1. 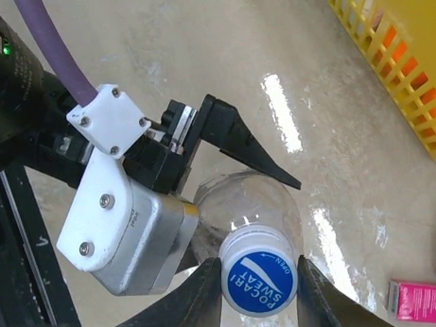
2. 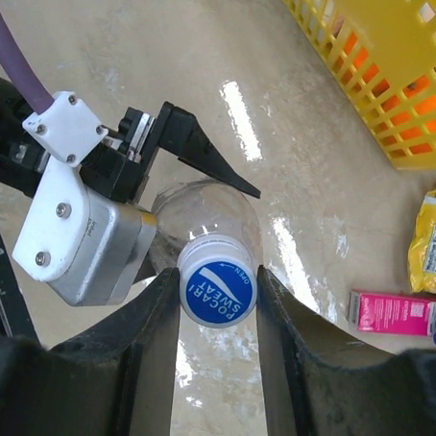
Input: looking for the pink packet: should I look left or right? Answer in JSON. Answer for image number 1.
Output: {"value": "right"}
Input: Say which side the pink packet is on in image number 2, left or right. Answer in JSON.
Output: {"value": "right"}
